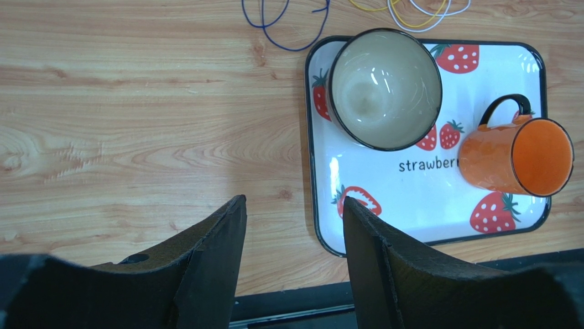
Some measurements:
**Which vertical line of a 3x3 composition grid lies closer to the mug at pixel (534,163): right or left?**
right

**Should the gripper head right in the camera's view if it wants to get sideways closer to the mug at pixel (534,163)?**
yes

